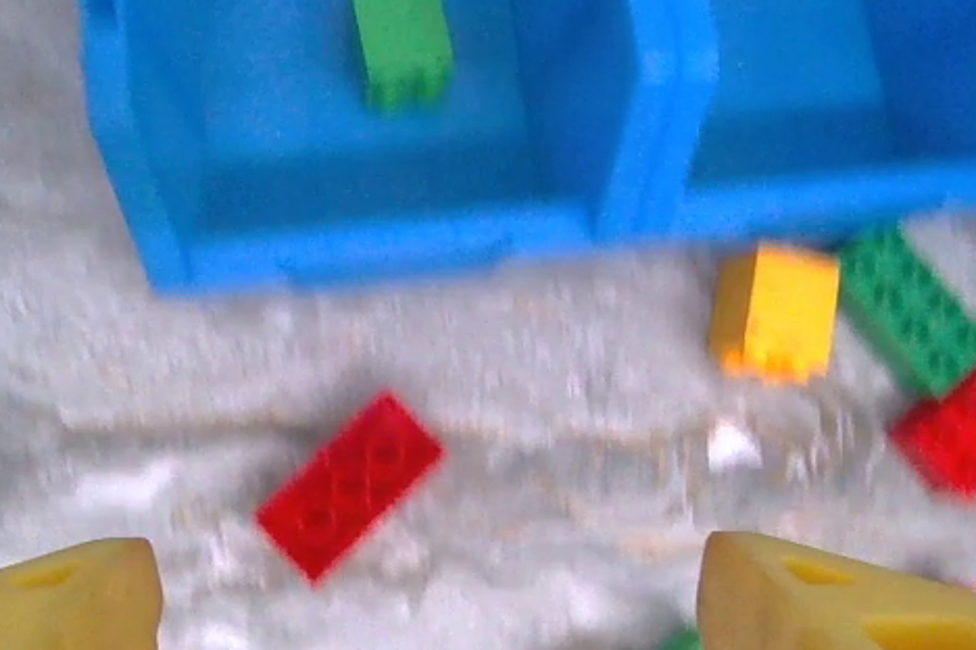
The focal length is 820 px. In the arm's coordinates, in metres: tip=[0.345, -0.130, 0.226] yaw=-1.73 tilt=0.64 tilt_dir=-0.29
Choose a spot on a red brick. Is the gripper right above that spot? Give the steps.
Red brick: pixel (349, 484)
Going straight down, the gripper lands at: (372, 480)
Offset right in the image ≈ -0.008 m
Offset up in the image ≈ 0.000 m
Image right, in the arm's axes = (cos(yaw), sin(yaw)) = (cos(-1.73), sin(-1.73)) = (-0.159, -0.987)
Image up, in the arm's axes = (-sin(yaw), cos(yaw)) = (0.987, -0.159)
Move = offset right × image right + offset up × image up = -0.008 × (-0.159, -0.987) + 0.000 × (0.987, -0.159) = (0.001, 0.008) m
Goal = tip + move = (0.345, -0.130) + (0.001, 0.008) = (0.346, -0.122) m
Length of the move = √(0.001² + 0.008²) = 0.008 m
Lined up (within 0.02 m)? 0.008 < 0.02, so yes
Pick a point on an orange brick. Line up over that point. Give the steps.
Orange brick: pixel (774, 309)
Going straight down, the gripper lands at: (372, 480)
Offset right in the image ≈ 0.142 m
Offset up in the image ≈ 0.059 m
Image right, in the arm's axes = (cos(yaw), sin(yaw)) = (cos(-1.73), sin(-1.73)) = (-0.159, -0.987)
Image up, in the arm's axes = (-sin(yaw), cos(yaw)) = (0.987, -0.159)
Move = offset right × image right + offset up × image up = 0.142 × (-0.159, -0.987) + 0.059 × (0.987, -0.159) = (0.036, -0.150) m
Goal = tip + move = (0.345, -0.130) + (0.036, -0.150) = (0.381, -0.280) m
Length of the move = √(0.036² + (-0.150)²) = 0.154 m
Lined up to begin with (within 0.02 m)? 0.154 ≥ 0.02, so no
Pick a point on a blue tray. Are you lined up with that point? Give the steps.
Blue tray: pixel (134, 148)
Going straight down, the gripper lands at: (372, 480)
Offset right in the image ≈ -0.064 m
Offset up in the image ≈ 0.088 m
Image right, in the arm's axes = (cos(yaw), sin(yaw)) = (cos(-1.73), sin(-1.73)) = (-0.159, -0.987)
Image up, in the arm's axes = (-sin(yaw), cos(yaw)) = (0.987, -0.159)
Move = offset right × image right + offset up × image up = -0.064 × (-0.159, -0.987) + 0.088 × (0.987, -0.159) = (0.097, 0.049) m
Goal = tip + move = (0.345, -0.130) + (0.097, 0.049) = (0.442, -0.081) m
Length of the move = √(0.097² + 0.049²) = 0.109 m
Lined up (within 0.02 m)? 0.109 ≥ 0.02, so no
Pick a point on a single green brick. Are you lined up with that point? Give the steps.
Single green brick: pixel (401, 34)
Going straight down, the gripper lands at: (372, 480)
Offset right in the image ≈ 0.008 m
Offset up in the image ≈ 0.156 m
Image right, in the arm's axes = (cos(yaw), sin(yaw)) = (cos(-1.73), sin(-1.73)) = (-0.159, -0.987)
Image up, in the arm's axes = (-sin(yaw), cos(yaw)) = (0.987, -0.159)
Move = offset right × image right + offset up × image up = 0.008 × (-0.159, -0.987) + 0.156 × (0.987, -0.159) = (0.153, -0.033) m
Goal = tip + move = (0.345, -0.130) + (0.153, -0.033) = (0.498, -0.163) m
Length of the move = √(0.153² + (-0.033)²) = 0.157 m
Lined up (within 0.02 m)? 0.157 ≥ 0.02, so no
